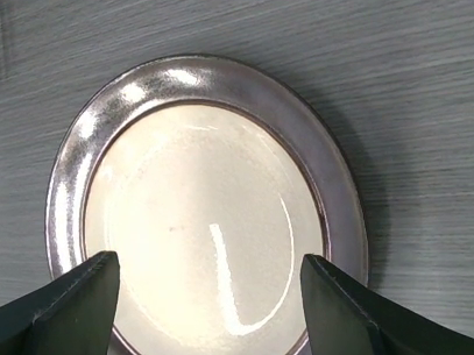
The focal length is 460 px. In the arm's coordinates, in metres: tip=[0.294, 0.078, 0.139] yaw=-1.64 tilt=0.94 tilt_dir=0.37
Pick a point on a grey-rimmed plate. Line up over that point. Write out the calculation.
Grey-rimmed plate: pixel (216, 80)
Spot straight below the gripper: (313, 229)
Error right in the picture ≈ -0.049 m
Error up in the picture ≈ 0.080 m
Picture right, in the arm's axes = (cos(yaw), sin(yaw)) = (cos(-1.64), sin(-1.64)) = (-0.069, -0.998)
Picture up, in the arm's axes = (-sin(yaw), cos(yaw)) = (0.998, -0.069)
Move = error right × picture right + error up × picture up = -0.049 × (-0.069, -0.998) + 0.080 × (0.998, -0.069) = (0.083, 0.043) m
Goal = tip + move = (0.294, 0.078) + (0.083, 0.043) = (0.377, 0.121) m
Distance to move = √(0.083² + 0.043²) = 0.093 m
Lined up to begin with (within 0.02 m)? 0.093 ≥ 0.02, so no
